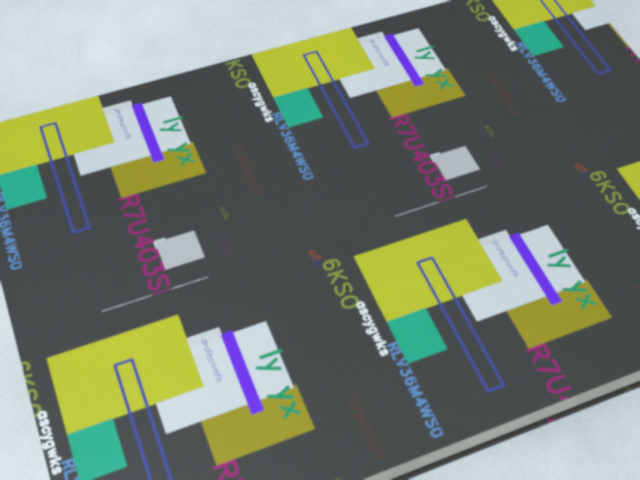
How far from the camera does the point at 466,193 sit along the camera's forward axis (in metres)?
0.268

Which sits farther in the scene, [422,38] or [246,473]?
[422,38]

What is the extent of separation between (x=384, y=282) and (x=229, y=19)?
0.426 feet

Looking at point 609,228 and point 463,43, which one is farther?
point 463,43

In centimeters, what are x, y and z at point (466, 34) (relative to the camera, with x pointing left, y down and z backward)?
(-4.9, -6.8, -30.5)

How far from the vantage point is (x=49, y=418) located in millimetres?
226

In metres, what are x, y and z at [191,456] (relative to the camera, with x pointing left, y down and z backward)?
(0.031, 0.052, -0.222)

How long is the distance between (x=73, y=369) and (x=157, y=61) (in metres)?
0.126

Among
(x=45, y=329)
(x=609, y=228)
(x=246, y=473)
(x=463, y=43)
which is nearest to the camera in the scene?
(x=246, y=473)

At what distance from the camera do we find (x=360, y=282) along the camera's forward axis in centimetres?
25.0

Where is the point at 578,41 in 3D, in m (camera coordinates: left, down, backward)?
(-0.086, -0.066, -0.305)

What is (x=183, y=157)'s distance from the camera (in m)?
0.273

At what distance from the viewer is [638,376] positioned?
24.8cm

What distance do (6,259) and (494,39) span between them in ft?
0.555

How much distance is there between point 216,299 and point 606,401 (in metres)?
0.109

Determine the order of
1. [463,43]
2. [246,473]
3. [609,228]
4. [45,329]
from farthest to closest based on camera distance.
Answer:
[463,43] → [609,228] → [45,329] → [246,473]

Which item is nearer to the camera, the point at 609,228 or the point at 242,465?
the point at 242,465

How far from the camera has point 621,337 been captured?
0.243m

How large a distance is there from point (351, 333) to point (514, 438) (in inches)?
2.02

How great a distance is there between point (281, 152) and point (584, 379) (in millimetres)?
108

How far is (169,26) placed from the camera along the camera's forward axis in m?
0.326

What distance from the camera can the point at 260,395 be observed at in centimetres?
23.1

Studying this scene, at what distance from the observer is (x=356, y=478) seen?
0.720 ft
